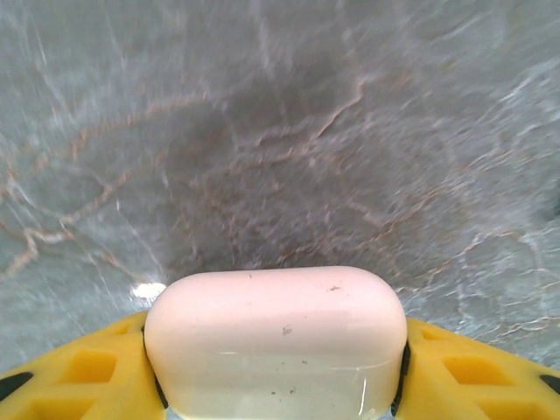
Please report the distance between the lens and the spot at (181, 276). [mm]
Roughly 107 mm.
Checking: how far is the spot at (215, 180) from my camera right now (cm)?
Roughly 9.9 cm.
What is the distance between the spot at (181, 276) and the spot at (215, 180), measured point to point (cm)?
Roughly 3.3 cm.
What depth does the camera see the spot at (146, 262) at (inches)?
Roughly 4.2 in.
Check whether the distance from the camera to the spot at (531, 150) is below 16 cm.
Yep.
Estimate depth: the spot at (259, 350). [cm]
Roughly 6.9 cm.
